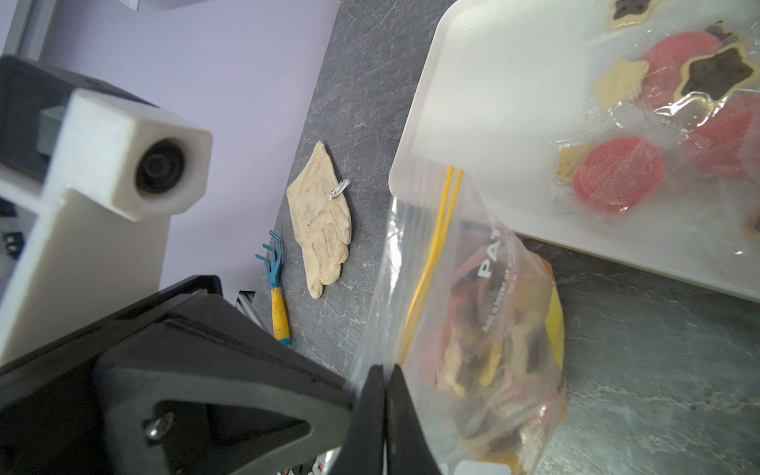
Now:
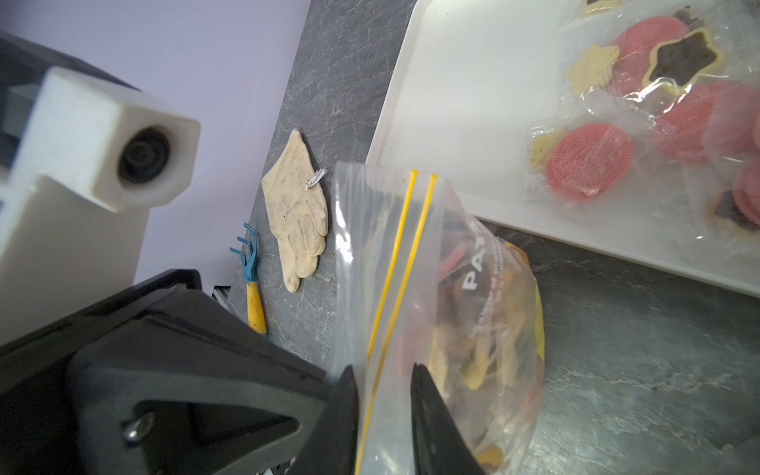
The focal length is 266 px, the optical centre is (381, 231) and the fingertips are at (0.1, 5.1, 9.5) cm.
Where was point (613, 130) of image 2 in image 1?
[643, 144]
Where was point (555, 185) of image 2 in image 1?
[583, 197]
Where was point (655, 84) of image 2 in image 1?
[687, 98]
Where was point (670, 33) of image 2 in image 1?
[703, 48]
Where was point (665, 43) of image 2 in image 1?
[697, 58]
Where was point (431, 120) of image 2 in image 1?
[455, 132]
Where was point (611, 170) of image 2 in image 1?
[642, 184]
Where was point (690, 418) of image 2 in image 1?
[732, 439]
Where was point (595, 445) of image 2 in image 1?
[630, 464]
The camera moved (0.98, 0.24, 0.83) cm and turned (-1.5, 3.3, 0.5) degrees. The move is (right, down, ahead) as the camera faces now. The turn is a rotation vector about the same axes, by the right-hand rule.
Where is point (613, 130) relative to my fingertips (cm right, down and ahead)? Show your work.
In image 1: (643, 144)
Lens distortion: small
Without the rotation = (643, 144) rotated by (1.5, -3.3, -0.5) degrees = (616, 139)
Parallax in y = 139 - 130 = 9 px, too small to triangulate
Depth by eye ≈ 17.6 cm
Right of the camera ≈ 15.4 cm
Down from the camera ≈ -6.2 cm
Offset = (right, down, depth) - fingertips = (15.4, -6.2, 17.6) - (0.1, 5.1, 9.5) = (15.3, -11.3, 8.1) cm
Is that point where the fingertips would close? no
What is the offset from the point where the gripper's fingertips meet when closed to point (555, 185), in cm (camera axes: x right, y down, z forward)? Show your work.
In image 1: (583, 197)
Lens distortion: small
Without the rotation = (583, 197) rotated by (1.5, -3.3, -0.5) degrees = (560, 190)
Parallax in x = 560 - 555 = 5 px, too small to triangulate
Depth by eye ≈ 19.7 cm
Right of the camera ≈ 12.9 cm
Down from the camera ≈ -3.2 cm
Offset = (right, down, depth) - fingertips = (12.9, -3.2, 19.7) - (0.1, 5.1, 9.5) = (12.8, -8.3, 10.2) cm
Is that point where the fingertips would close? no
